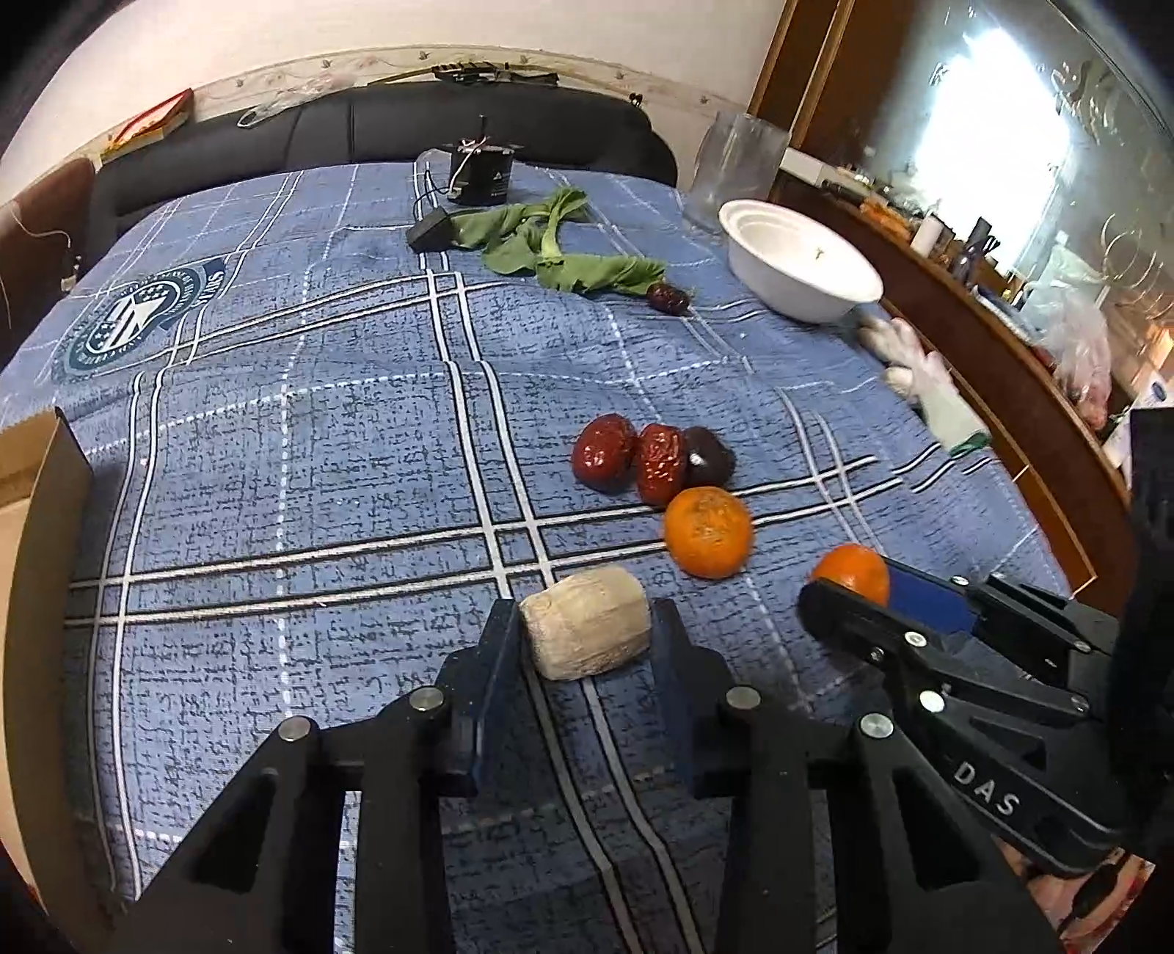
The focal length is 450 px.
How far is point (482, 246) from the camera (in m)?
0.28
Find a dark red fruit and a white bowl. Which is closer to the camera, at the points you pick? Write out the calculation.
Dark red fruit: at (605, 448), depth ≈ 15.6 cm
White bowl: at (784, 256), depth ≈ 34.6 cm
Depths: 15.6 < 34.6
Answer: dark red fruit
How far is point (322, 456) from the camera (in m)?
0.14
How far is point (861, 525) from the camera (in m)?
0.19
